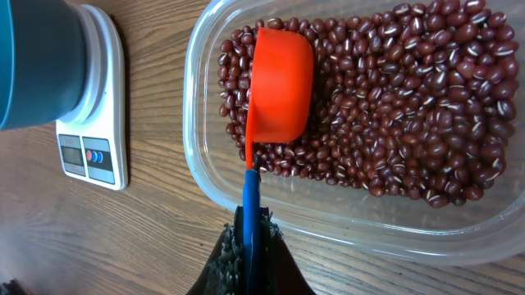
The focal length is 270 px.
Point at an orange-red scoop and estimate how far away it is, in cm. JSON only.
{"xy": [283, 58], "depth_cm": 13.2}
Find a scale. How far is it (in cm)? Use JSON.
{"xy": [90, 128], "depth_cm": 32.2}
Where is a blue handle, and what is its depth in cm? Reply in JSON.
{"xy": [252, 179], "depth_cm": 9.3}
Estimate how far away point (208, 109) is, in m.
0.158
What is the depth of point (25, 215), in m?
0.543
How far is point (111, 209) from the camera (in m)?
0.348
